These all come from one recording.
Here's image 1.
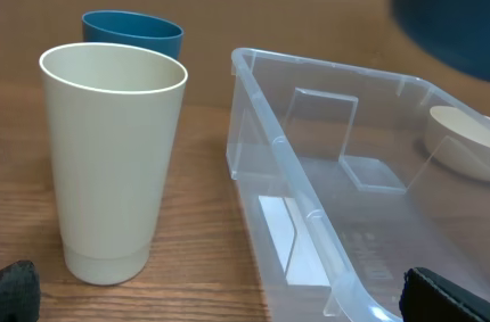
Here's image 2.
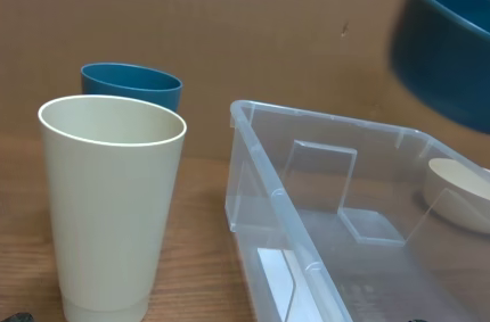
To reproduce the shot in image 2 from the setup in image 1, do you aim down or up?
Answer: up
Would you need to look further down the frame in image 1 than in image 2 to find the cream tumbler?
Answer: no
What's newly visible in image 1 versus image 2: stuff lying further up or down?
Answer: down
